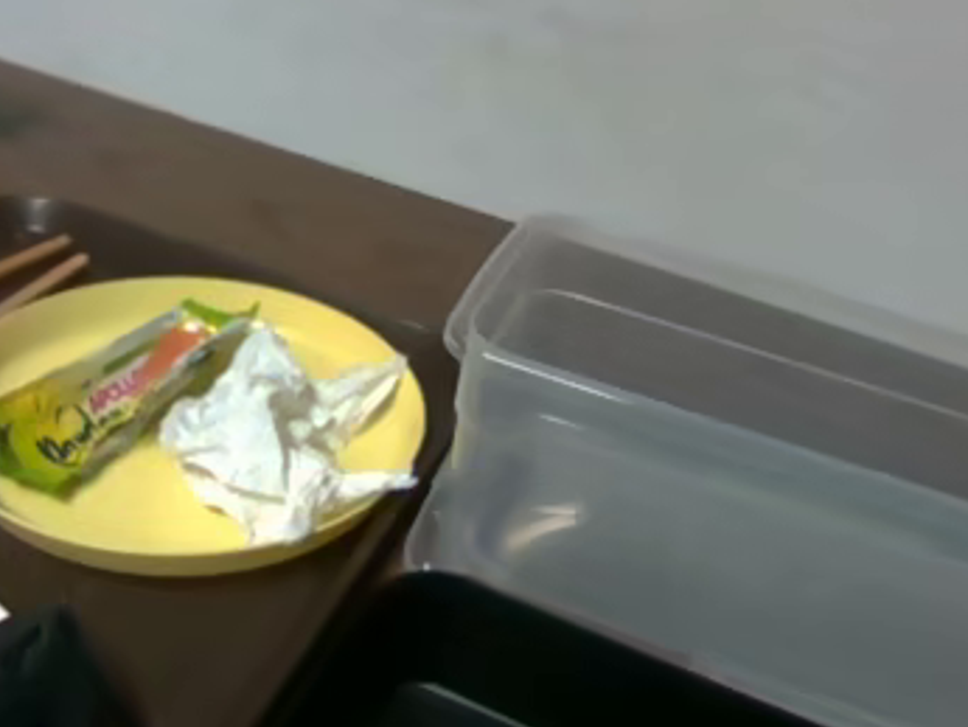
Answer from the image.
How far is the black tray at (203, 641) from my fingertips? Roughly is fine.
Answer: 22 centimeters
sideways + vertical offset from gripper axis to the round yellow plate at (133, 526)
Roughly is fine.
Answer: left: 14 centimeters, down: 12 centimeters
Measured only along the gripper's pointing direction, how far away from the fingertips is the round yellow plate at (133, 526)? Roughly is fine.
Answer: 19 centimeters
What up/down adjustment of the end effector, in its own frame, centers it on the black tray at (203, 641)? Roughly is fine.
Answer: down: 13 centimeters
